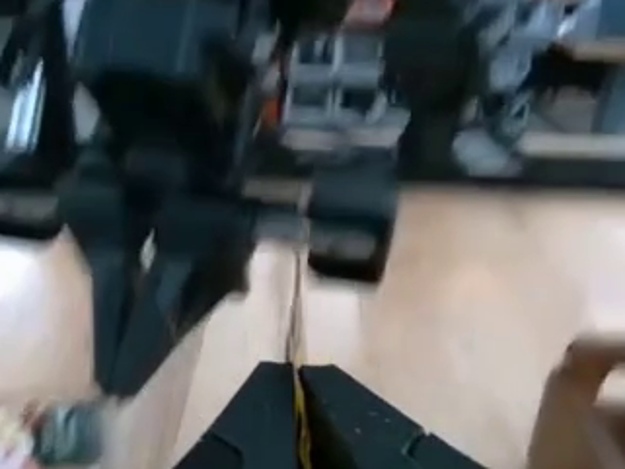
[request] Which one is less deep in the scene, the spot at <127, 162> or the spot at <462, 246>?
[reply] The spot at <127, 162>.
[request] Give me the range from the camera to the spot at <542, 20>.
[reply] 81.6 in.
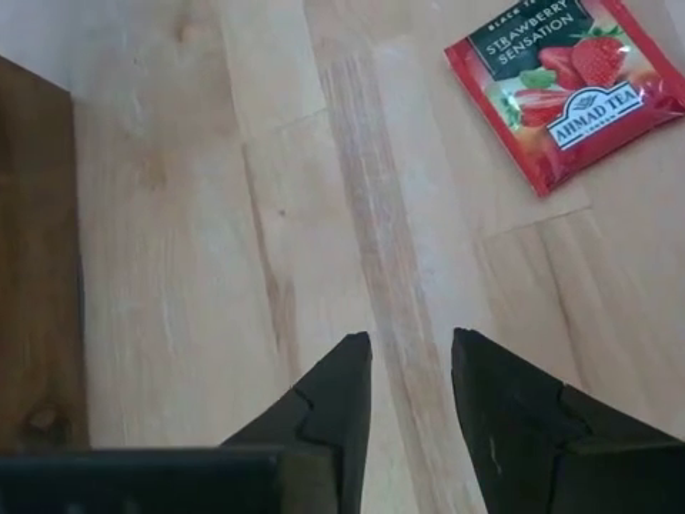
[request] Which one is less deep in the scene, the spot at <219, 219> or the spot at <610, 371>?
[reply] The spot at <610, 371>.
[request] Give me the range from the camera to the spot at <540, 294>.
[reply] 6.8 in.
